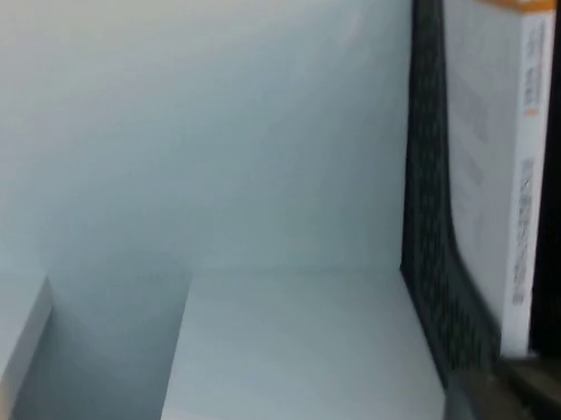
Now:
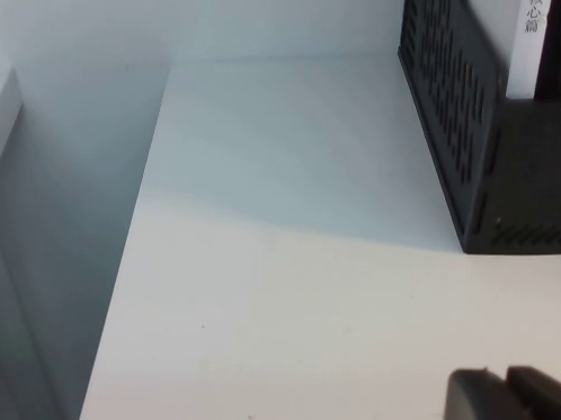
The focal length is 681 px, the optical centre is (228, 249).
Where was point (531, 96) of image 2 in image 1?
[523, 353]
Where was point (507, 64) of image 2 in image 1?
[499, 326]
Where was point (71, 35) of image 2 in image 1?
[104, 250]
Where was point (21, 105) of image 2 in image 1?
[52, 308]
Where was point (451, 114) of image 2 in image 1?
[452, 349]
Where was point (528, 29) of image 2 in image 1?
[515, 301]
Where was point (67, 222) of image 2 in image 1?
[86, 415]
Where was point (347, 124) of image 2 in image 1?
[356, 341]
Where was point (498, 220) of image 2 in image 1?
out of view
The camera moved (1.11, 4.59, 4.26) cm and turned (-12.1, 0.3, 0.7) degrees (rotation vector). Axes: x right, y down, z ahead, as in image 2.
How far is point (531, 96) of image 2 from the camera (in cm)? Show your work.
Same point in image 1: (523, 353)
Lens distortion: small
With the camera's turn undone = (523, 353) rotated by (12.1, -0.3, -0.7) degrees = (516, 205)
Parallax in y = 205 - 96 = 109 px
Pixels from centre = 205 - 249 = -44 px
Depth = (focal length · move down - pixels from centre · move ahead) / parallax = (681 · 4.59 - (-44) · 4.26) / 109 = (3125.79 - (-187.44)) / 109 = 3313.23 / 109 = 30.4 cm
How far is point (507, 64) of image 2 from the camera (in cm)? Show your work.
Same point in image 1: (499, 326)
Lens distortion: small
With the camera's turn undone = (499, 326) rotated by (12.1, -0.3, -0.7) degrees = (495, 178)
Parallax in y = 178 - 64 = 114 px
Pixels from centre = 178 - 249 = -71 px
Depth = (focal length · move down - pixels from centre · move ahead) / parallax = (681 · 4.59 - (-71) · 4.26) / 114 = (3125.79 - (-302.46)) / 114 = 3428.25 / 114 = 30.1 cm
